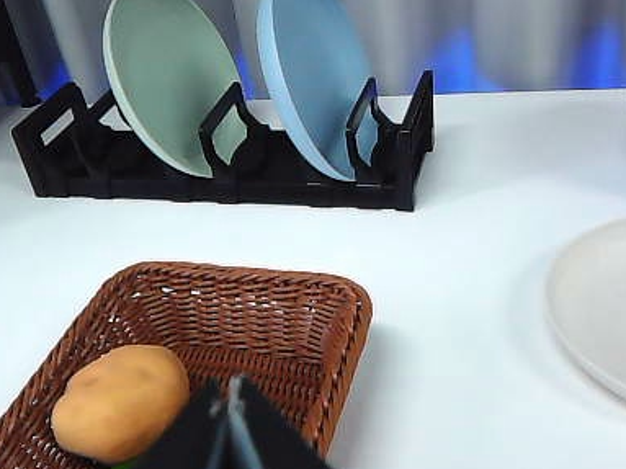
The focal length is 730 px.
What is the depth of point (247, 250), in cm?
62.8
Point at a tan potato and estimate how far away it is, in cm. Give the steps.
Location: (126, 396)
Edges: (70, 451), (171, 351)
Span in pixels = √((171 − 70)² + (451 − 351)²) = 142 px
True span ≈ 8.2 cm
Distance from the camera = focal length × true span / span in pixels = 730 × 8.2 / 142 = 42.2 cm
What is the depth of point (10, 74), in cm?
93.3
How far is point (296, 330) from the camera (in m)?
0.493
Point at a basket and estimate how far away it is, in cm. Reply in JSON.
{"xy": [290, 330], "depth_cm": 49.4}
